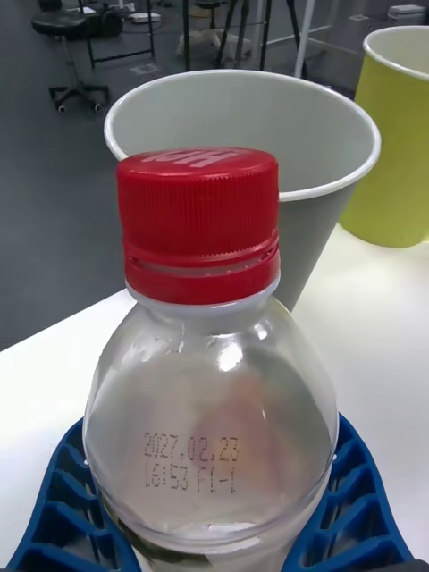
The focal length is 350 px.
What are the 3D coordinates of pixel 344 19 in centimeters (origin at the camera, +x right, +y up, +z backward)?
(123.9, 253.6, -327.7)

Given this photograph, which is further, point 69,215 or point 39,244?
point 69,215

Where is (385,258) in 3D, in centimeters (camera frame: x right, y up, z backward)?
(24.9, 4.2, -50.5)

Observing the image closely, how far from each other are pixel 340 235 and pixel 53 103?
8.882 ft

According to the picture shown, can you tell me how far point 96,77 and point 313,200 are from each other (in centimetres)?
328.1

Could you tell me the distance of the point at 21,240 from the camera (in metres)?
1.665

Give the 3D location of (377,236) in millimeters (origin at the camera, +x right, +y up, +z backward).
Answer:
(241, 76, -512)

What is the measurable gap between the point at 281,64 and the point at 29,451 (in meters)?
3.497

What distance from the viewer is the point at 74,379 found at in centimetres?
37.7

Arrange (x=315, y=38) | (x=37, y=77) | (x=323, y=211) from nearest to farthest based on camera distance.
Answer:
1. (x=323, y=211)
2. (x=37, y=77)
3. (x=315, y=38)

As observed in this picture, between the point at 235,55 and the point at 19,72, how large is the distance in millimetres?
1771

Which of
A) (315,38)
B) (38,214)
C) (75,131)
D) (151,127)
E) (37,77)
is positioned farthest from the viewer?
(315,38)

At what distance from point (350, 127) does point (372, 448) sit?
0.295 meters

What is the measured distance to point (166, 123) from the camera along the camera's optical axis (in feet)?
1.111

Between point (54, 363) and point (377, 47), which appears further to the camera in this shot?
point (377, 47)

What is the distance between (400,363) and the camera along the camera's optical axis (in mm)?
394

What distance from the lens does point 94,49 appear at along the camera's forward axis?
10.618 feet

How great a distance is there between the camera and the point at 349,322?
0.431m

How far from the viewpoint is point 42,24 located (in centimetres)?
206.8

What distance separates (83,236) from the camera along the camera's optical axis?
1.705 meters

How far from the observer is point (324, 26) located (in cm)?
335.7

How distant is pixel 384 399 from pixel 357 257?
0.214 meters
